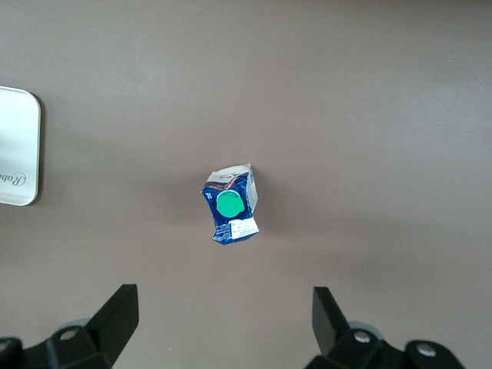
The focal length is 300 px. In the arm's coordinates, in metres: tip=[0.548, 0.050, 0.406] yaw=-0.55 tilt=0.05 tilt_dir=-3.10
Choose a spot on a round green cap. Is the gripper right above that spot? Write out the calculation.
Round green cap: at (229, 201)
Where the gripper would land: (244, 209)
Error right in the picture ≈ -0.019 m
Error up in the picture ≈ 0.010 m
Picture right, in the arm's axes = (cos(yaw), sin(yaw)) = (cos(-0.55), sin(-0.55)) = (0.853, -0.523)
Picture up, in the arm's axes = (-sin(yaw), cos(yaw)) = (0.523, 0.853)
Move = error right × picture right + error up × picture up = -0.019 × (0.853, -0.523) + 0.010 × (0.523, 0.853) = (-0.011, 0.018) m
Target = tip + move = (0.548, 0.050) + (-0.011, 0.018) = (0.537, 0.068) m
Length of the move = √((-0.011)² + 0.018²) = 0.021 m
Lined up (within 0.02 m)? 0.021 ≥ 0.02, so no
